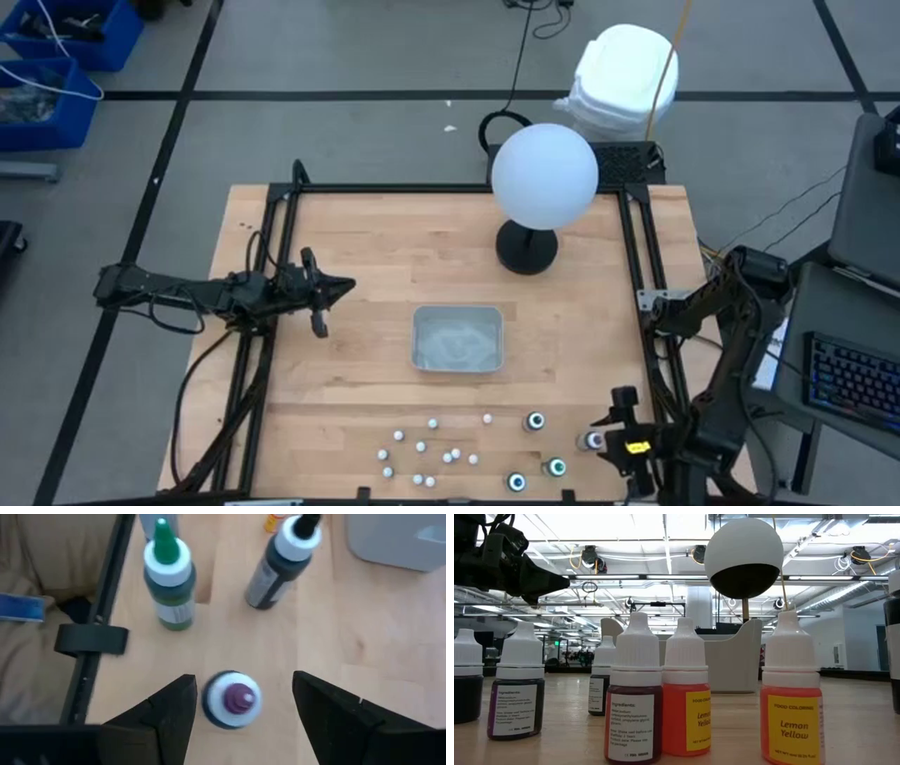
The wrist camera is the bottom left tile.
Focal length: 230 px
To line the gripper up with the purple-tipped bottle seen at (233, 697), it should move 0.3 in to the left and 0.3 in down.
